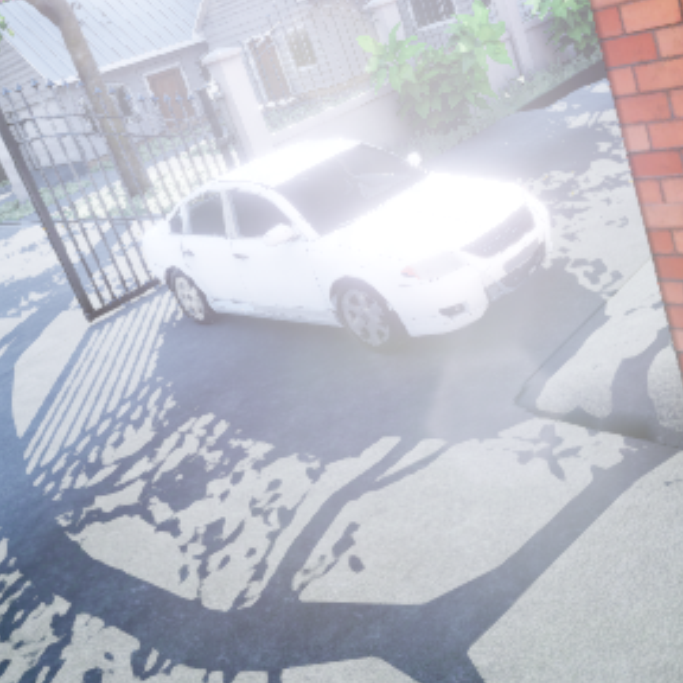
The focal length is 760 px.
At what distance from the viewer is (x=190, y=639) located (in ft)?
13.3

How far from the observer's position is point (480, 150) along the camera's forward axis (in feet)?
36.1

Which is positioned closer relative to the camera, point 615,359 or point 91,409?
point 615,359

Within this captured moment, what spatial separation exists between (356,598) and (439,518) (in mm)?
587

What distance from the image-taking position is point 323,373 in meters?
6.11

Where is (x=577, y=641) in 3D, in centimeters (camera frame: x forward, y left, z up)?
(317, -94, -114)

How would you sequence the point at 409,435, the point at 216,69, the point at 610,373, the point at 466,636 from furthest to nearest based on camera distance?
the point at 216,69 → the point at 409,435 → the point at 610,373 → the point at 466,636

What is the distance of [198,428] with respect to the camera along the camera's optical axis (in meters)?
6.04

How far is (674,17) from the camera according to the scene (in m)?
2.67

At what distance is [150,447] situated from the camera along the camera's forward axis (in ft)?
19.8

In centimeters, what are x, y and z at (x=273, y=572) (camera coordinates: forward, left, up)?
(424, 32, -114)

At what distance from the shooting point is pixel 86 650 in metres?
4.26

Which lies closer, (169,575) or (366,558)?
(366,558)

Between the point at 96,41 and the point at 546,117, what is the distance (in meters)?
21.1

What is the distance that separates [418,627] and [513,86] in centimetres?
1168

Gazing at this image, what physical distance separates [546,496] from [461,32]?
8833mm

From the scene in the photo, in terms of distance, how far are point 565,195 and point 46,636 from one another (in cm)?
604

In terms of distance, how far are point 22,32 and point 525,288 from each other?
26337mm

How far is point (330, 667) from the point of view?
355 centimetres

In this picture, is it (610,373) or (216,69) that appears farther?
(216,69)

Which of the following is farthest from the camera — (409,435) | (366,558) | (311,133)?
(311,133)

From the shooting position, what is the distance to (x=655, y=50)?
2.79 metres

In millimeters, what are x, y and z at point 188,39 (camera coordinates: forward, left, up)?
(28231, 5871, 11780)
